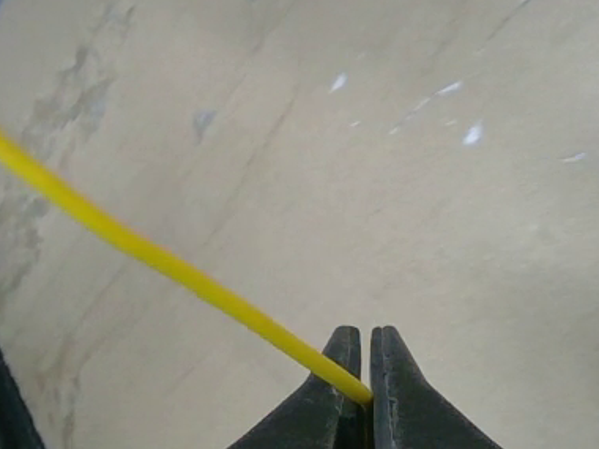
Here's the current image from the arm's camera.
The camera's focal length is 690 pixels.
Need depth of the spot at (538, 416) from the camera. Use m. About 0.178 m
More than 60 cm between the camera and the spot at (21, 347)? No
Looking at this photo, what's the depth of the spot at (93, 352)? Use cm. About 34.3 cm
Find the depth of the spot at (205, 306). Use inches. About 11.5 in
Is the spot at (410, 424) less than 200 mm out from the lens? Yes
